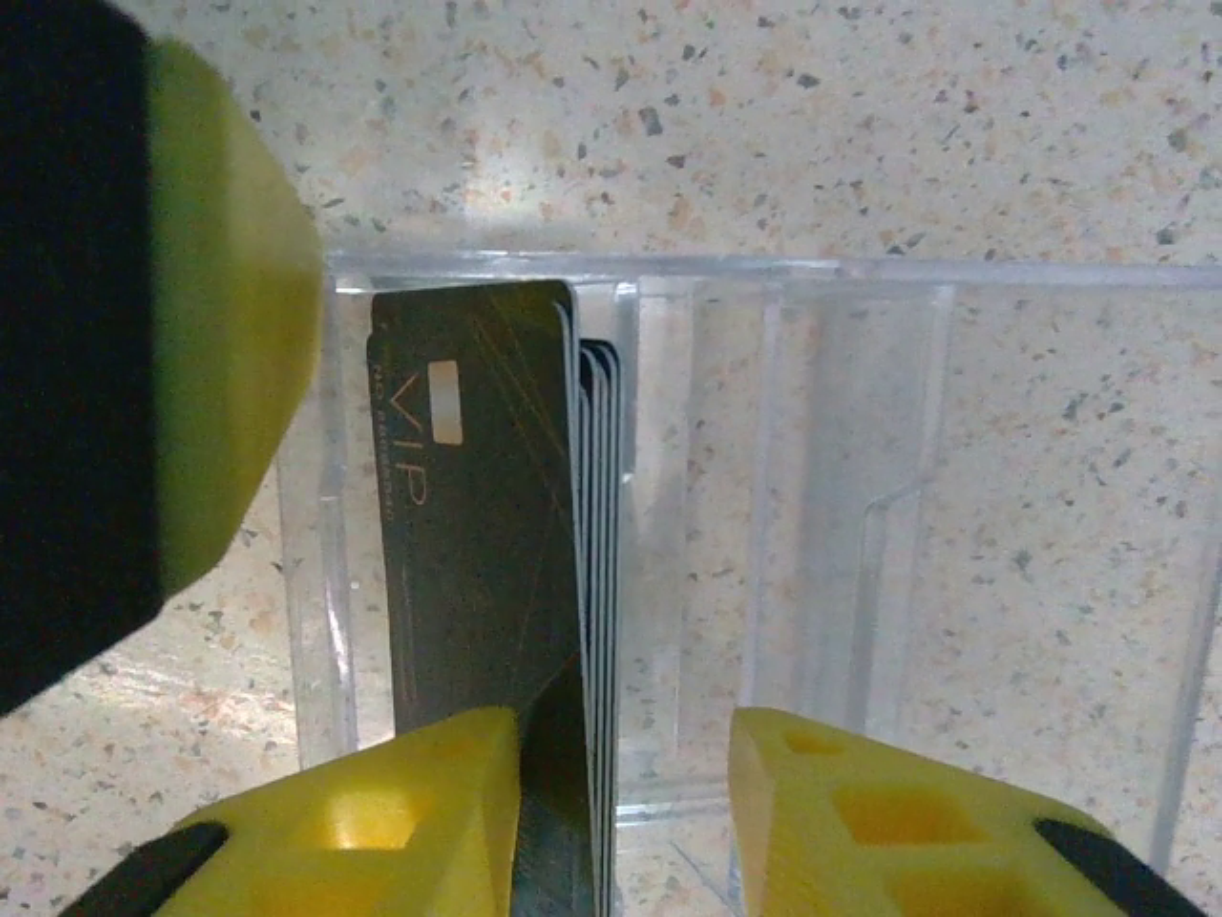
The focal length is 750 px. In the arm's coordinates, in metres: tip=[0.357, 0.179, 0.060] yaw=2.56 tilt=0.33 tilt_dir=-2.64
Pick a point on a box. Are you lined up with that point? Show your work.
Box: at (923, 482)
Going straight down, the gripper lands at: (624, 744)
Offset right in the picture ~ 0.067 m
Offset up in the picture ~ 0.022 m
Picture right, in the arm's axes = (cos(yaw), sin(yaw)) = (cos(2.56), sin(2.56)) = (-0.836, 0.549)
Picture up, in the arm's axes = (-sin(yaw), cos(yaw)) = (-0.549, -0.836)
Move = offset right * picture right + offset up * picture up = 0.067 * (-0.836, 0.549) + 0.022 * (-0.549, -0.836) = (-0.068, 0.018) m
Target = tip + move = (0.357, 0.179) + (-0.068, 0.018) = (0.289, 0.197) m
Distance to move = sqrt((-0.068)**2 + 0.018**2) = 0.070 m
Lined up (within 0.02 m)? 0.070 >= 0.02, so no
